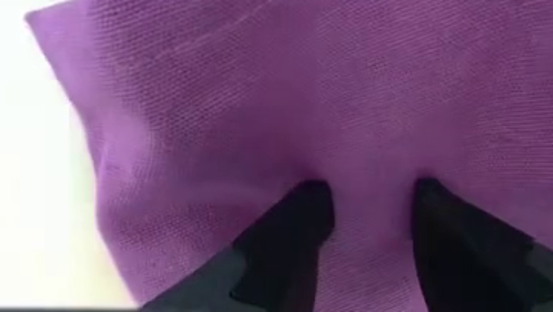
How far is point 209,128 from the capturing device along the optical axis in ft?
0.32

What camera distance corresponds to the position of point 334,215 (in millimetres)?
103

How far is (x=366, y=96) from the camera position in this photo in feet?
0.32

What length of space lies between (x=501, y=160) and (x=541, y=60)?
2.1 cm

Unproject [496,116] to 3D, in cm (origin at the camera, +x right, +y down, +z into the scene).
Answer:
(4.4, -0.8, 9.5)

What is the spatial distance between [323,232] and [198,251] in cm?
2.8

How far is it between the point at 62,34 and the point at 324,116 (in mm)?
54

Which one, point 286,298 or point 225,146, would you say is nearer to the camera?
point 286,298

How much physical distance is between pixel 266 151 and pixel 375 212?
0.087 ft

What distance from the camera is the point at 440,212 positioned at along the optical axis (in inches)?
3.35

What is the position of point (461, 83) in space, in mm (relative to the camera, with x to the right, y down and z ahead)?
(36, -14, 94)

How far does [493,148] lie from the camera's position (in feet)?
0.32

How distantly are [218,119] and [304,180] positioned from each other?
2.2 cm

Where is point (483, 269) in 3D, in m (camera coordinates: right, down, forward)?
(0.029, 0.016, 0.068)

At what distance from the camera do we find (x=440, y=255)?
0.08 m

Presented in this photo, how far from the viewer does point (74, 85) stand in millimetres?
103

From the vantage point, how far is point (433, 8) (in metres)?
0.09

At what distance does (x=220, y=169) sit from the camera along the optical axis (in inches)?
4.03

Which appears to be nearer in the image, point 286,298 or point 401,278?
point 286,298

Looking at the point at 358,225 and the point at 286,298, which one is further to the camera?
the point at 358,225
